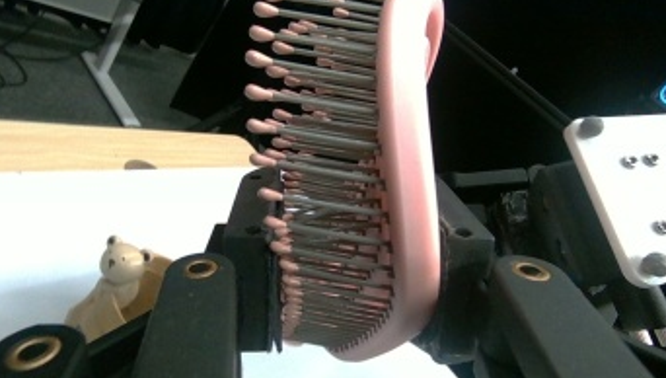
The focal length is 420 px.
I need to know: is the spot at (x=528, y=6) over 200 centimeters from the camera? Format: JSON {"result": false}
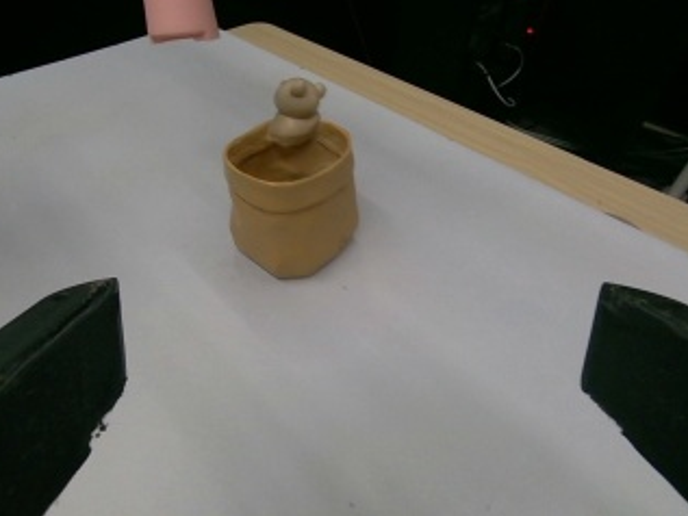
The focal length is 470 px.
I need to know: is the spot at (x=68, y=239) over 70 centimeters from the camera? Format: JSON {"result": false}
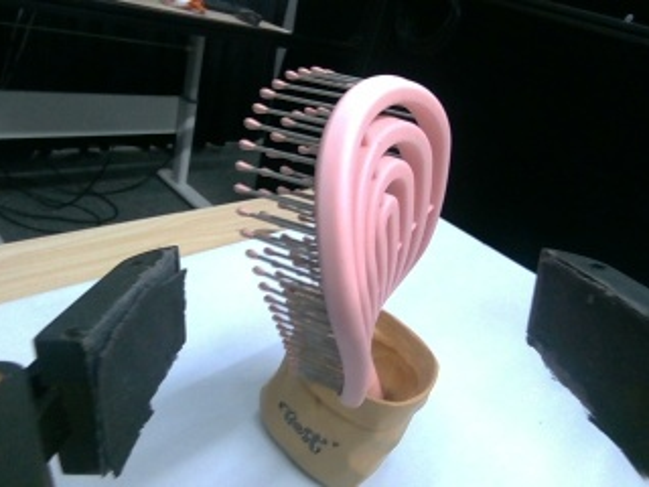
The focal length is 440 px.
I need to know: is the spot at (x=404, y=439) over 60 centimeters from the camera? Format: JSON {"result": false}
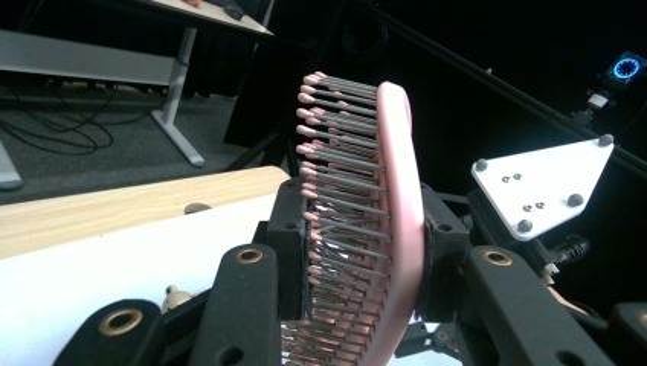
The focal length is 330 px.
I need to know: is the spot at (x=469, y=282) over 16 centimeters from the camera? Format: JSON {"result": false}
